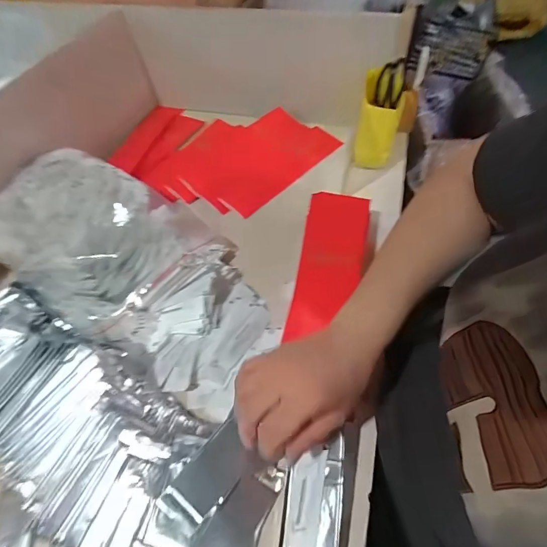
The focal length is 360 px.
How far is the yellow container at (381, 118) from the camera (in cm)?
67.1
